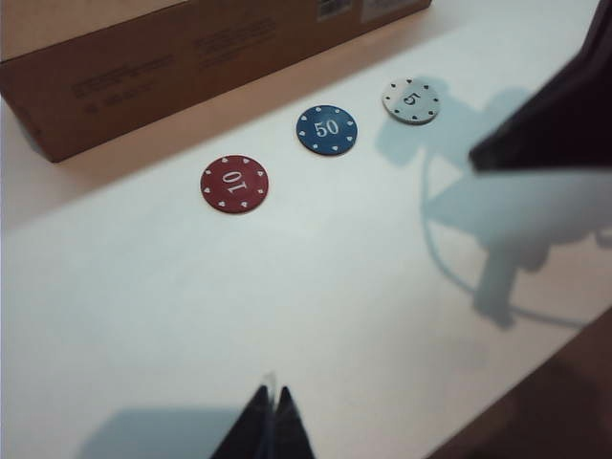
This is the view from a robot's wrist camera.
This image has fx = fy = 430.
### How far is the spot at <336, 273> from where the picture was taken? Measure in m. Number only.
0.232

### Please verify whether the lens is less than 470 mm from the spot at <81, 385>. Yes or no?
yes

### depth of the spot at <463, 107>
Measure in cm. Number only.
29.4

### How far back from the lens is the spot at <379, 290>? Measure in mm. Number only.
229

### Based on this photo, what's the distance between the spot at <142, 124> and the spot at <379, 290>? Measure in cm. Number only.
17.3

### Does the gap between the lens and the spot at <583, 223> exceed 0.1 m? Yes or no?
yes

